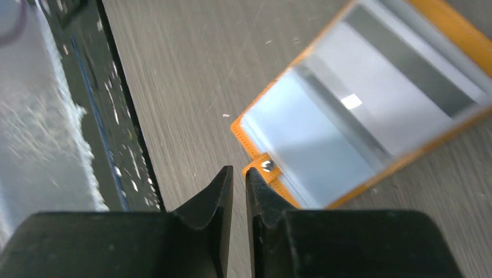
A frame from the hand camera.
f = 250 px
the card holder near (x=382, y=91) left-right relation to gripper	Right.
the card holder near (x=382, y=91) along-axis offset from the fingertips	0.04 metres.
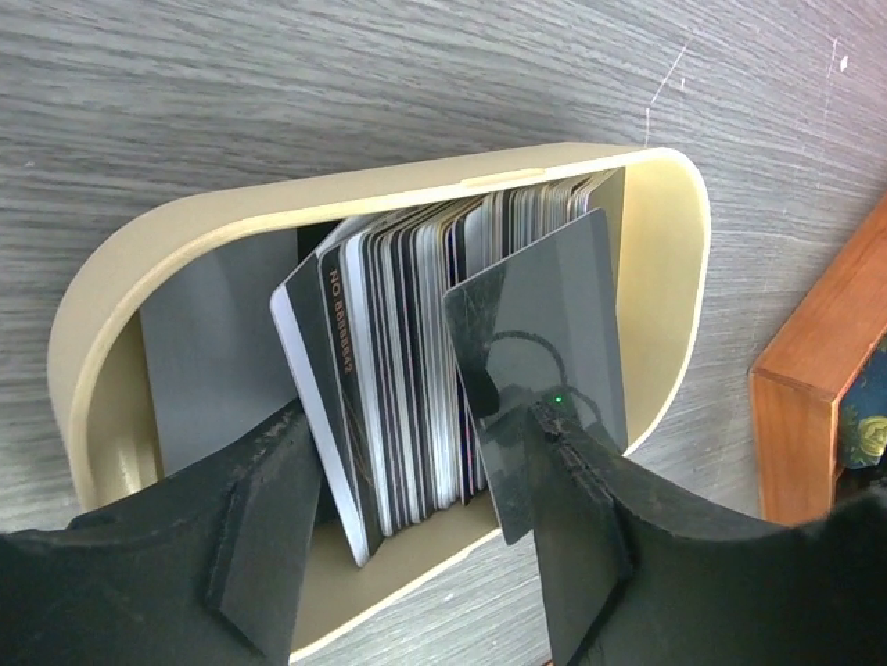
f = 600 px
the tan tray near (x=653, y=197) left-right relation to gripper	Right.
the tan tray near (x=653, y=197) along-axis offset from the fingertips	0.08 metres.
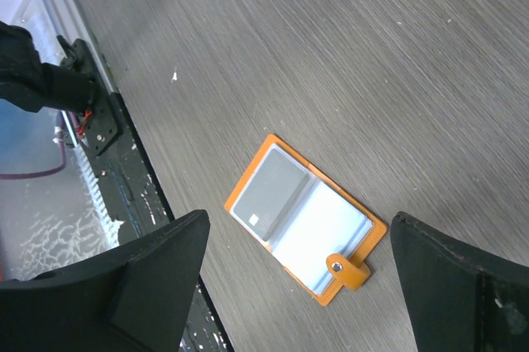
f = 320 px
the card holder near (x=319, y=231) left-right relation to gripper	Right.
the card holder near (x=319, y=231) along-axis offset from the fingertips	0.08 metres.
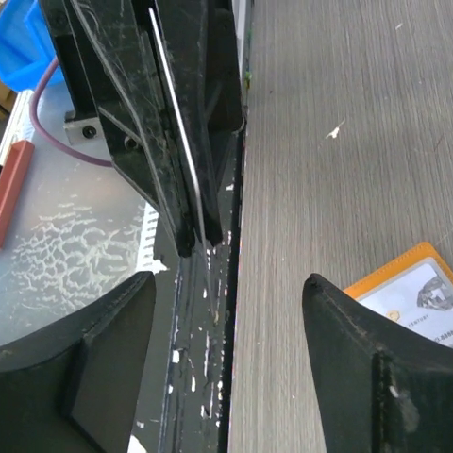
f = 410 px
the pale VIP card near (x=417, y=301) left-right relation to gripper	Right.
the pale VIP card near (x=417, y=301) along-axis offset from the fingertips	0.06 metres.
